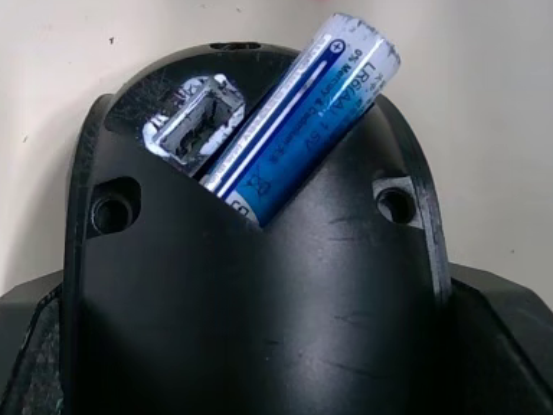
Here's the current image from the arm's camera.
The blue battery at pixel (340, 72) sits 8 cm from the camera.
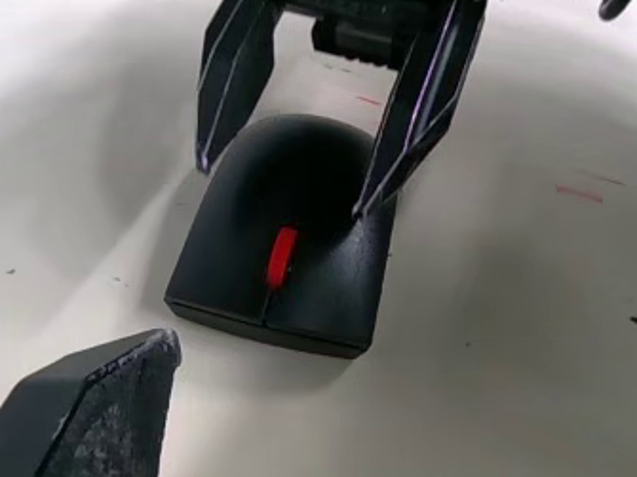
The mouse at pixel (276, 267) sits 20 cm from the camera.
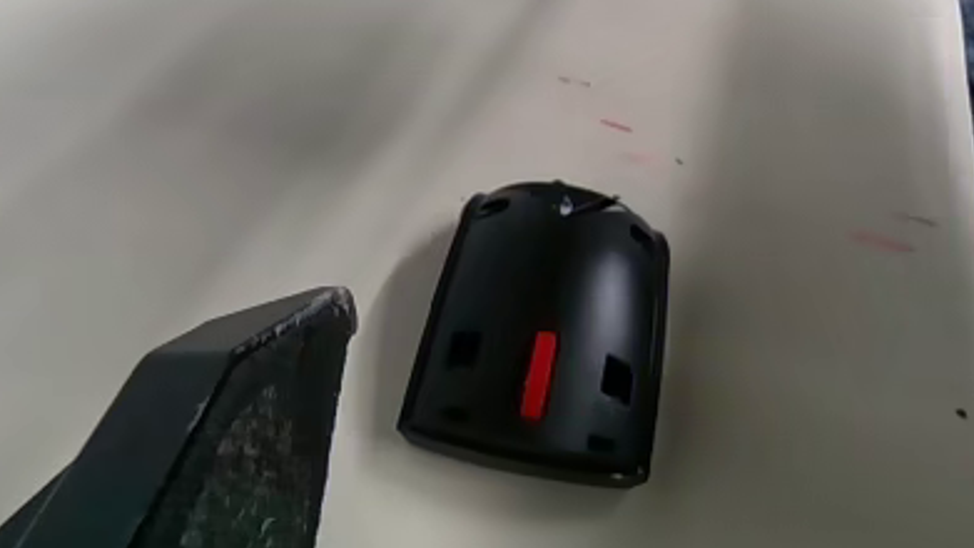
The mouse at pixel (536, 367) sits 22 cm from the camera.
